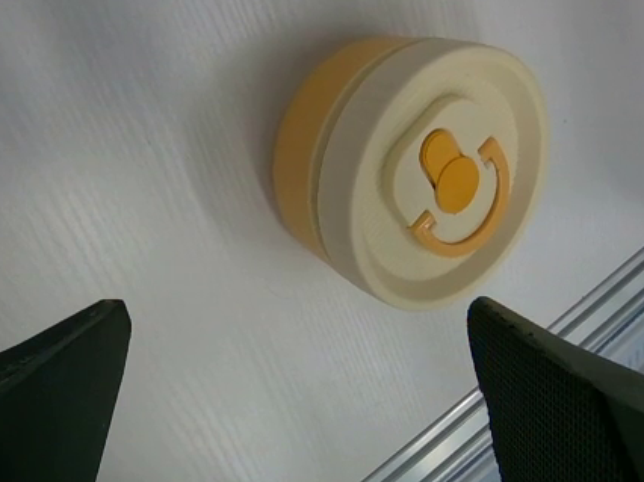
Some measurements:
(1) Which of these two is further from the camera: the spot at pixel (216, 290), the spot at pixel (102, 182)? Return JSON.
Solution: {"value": "spot at pixel (216, 290)"}
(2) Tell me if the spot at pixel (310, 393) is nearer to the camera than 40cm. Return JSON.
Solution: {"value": true}
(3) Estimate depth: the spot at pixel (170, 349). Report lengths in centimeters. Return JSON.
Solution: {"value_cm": 27.5}
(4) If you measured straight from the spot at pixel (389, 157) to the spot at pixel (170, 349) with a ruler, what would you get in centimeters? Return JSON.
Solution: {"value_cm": 13.6}
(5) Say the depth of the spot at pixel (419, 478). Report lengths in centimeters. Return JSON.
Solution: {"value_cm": 42.9}
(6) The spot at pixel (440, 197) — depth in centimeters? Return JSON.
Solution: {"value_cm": 24.5}
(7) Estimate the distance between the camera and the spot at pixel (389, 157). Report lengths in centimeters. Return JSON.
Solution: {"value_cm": 23.0}
